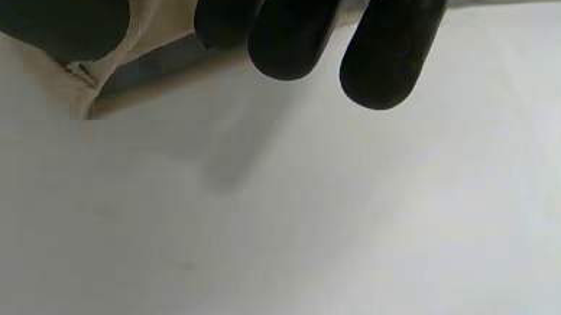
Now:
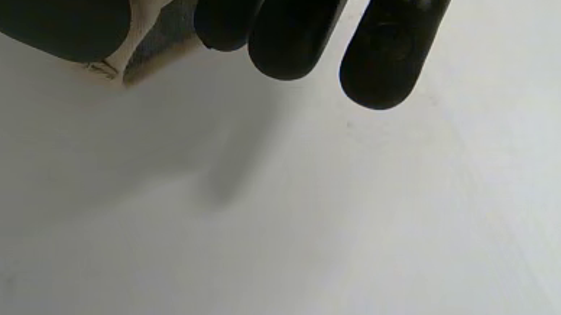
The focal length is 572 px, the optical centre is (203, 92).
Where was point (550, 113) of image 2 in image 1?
out of view
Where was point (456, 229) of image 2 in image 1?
[522, 199]
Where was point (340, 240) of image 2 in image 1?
[408, 200]
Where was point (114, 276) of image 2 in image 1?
[201, 214]
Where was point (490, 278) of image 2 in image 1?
[553, 249]
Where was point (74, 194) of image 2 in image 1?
[168, 138]
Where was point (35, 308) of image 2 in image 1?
[132, 235]
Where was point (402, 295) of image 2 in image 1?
[464, 257]
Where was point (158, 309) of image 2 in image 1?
[238, 247]
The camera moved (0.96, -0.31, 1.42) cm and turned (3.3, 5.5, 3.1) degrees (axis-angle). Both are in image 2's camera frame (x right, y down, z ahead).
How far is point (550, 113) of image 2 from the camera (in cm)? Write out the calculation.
In image 1: out of view, so can't triangulate
Depth: about 26.1 cm
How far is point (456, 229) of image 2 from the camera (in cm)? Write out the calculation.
In image 1: (522, 199)
Lens distortion: small
With the camera's turn undone = (522, 199) rotated by (-3.3, -5.5, -3.1) degrees = (462, 212)
Shift in y = 212 - 229 = -17 px
Pixels from centre = 212 - 92 = 120 px
Depth = (focal length * move down - pixels from centre * move ahead) / shift = (572 * (-0.31) - 120 * 1.42) / (-17) = (-177.32 - 170.4) / (-17) = -347.72 / (-17) = 20.5 cm
